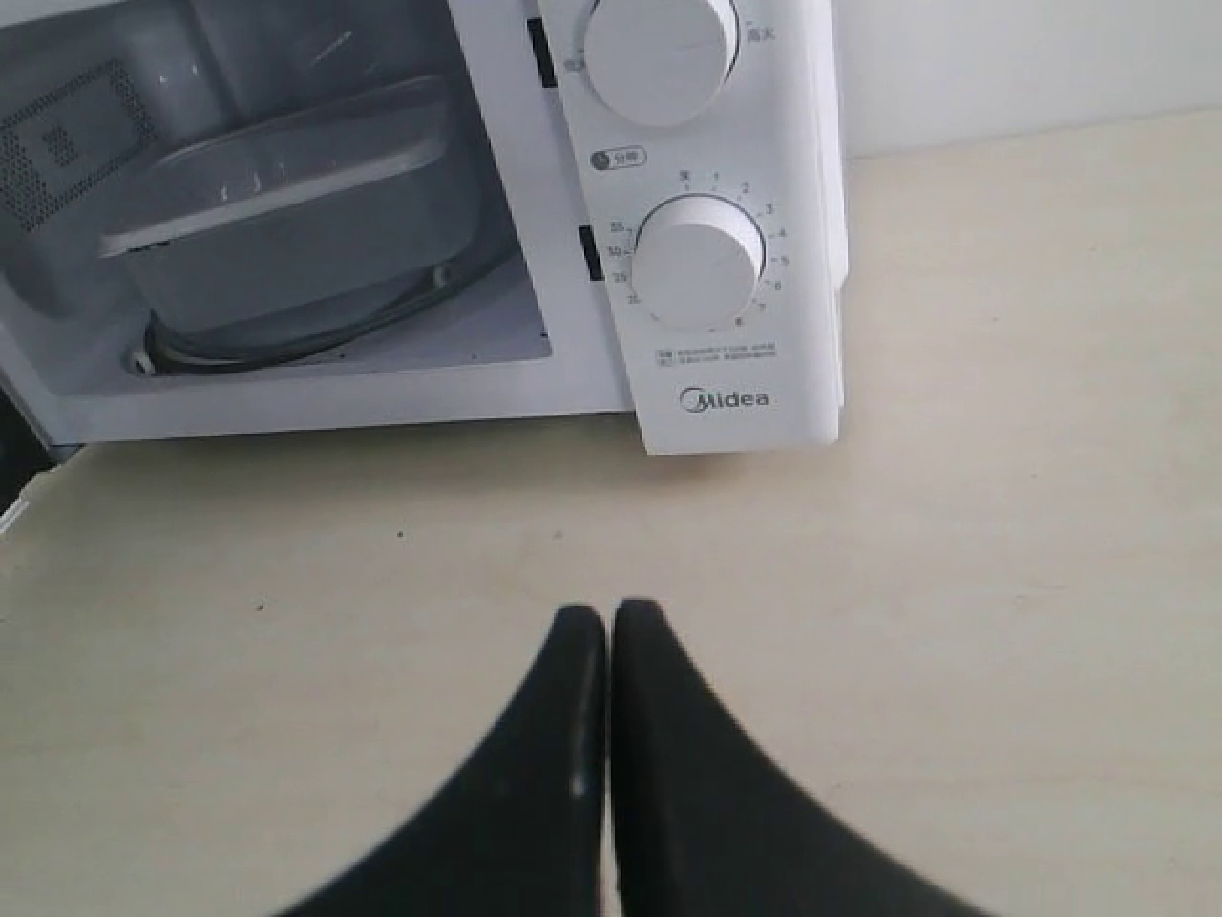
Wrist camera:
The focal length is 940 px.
Q: Relative to the white plastic container at <319, 205>, which way is the Midea logo at <697, 400> in the photo: right or left?
A: right
Q: With respect to the picture, does the Midea logo at <697, 400> head down or up to reach the white plastic container at <319, 205>?
A: up
